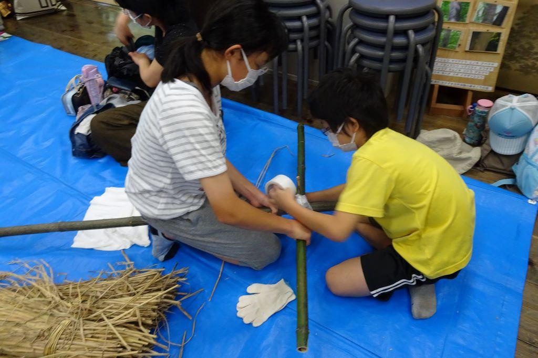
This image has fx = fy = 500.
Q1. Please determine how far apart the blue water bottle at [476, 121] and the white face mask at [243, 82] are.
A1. I'd say 1.26 m.

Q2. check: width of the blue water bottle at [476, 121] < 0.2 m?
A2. yes

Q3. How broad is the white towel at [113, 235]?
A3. 0.29 m or so.

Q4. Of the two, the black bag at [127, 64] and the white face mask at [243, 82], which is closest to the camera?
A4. That's the white face mask.

